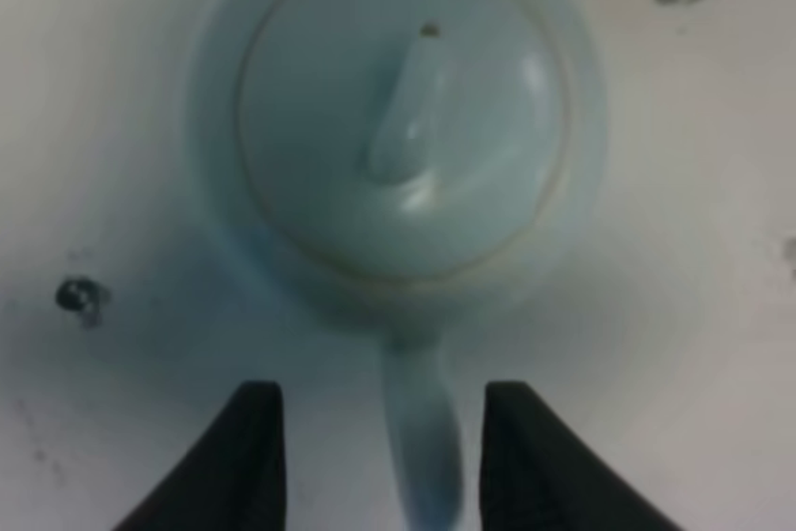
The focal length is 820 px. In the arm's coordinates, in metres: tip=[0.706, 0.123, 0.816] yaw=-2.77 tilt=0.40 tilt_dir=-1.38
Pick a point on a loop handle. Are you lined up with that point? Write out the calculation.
Loop handle: at (425, 441)
Going straight down, the gripper lands at: (359, 336)
Gap right in the image ≈ 0.015 m
Gap up in the image ≈ -0.025 m
Image right, in the arm's axes = (cos(yaw), sin(yaw)) = (cos(-2.77), sin(-2.77)) = (-0.932, -0.363)
Image up, in the arm's axes = (-sin(yaw), cos(yaw)) = (0.363, -0.932)
Move = gap right × image right + gap up × image up = 0.015 × (-0.932, -0.363) + (-0.025) × (0.363, -0.932) = (-0.023, 0.018) m
Target = tip + move = (0.706, 0.123) + (-0.023, 0.018) = (0.683, 0.141) m
Length of the move = √((-0.023)² + 0.018²) = 0.029 m
Lined up (within 0.02 m)? 0.029 ≥ 0.02, so no
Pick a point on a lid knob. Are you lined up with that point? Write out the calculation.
Lid knob: at (404, 123)
Going straight down, the gripper lands at: (359, 336)
Gap right in the image ≈ 0.011 m
Gap up in the image ≈ 0.049 m
Image right, in the arm's axes = (cos(yaw), sin(yaw)) = (cos(-2.77), sin(-2.77)) = (-0.932, -0.363)
Image up, in the arm's axes = (-sin(yaw), cos(yaw)) = (0.363, -0.932)
Move = gap right × image right + gap up × image up = 0.011 × (-0.932, -0.363) + 0.049 × (0.363, -0.932) = (0.008, -0.050) m
Target = tip + move = (0.706, 0.123) + (0.008, -0.050) = (0.714, 0.073) m
Length of the move = √(0.008² + (-0.050)²) = 0.051 m
Lined up (within 0.02 m)? 0.051 ≥ 0.02, so no
